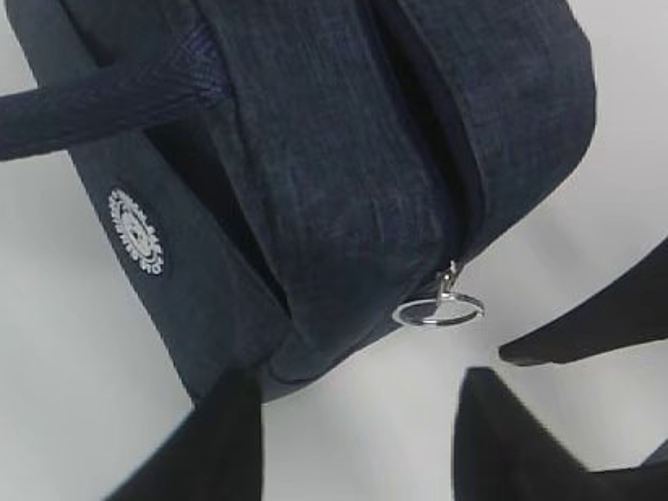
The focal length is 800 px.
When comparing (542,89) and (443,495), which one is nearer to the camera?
(542,89)

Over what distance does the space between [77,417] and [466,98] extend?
23.2 cm

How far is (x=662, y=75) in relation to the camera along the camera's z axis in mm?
432

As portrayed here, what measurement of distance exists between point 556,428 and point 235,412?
29.1 centimetres

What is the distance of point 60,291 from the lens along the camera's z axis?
33.6 cm

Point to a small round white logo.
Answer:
(137, 231)

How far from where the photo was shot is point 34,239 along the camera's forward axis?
34.0 centimetres

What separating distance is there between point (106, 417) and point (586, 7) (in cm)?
32.4

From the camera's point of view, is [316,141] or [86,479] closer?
[316,141]

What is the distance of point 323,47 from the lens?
0.157 metres

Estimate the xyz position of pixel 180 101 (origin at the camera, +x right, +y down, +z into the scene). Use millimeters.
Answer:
(-30, -29, 154)

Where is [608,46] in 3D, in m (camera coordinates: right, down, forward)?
(0.150, -0.111, 0.430)

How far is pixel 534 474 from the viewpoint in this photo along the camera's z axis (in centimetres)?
8.8

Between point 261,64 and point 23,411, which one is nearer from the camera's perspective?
point 261,64

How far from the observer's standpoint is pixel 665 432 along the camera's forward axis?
1.226 ft

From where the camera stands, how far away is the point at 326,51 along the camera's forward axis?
15.7 centimetres

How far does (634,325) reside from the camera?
235 millimetres
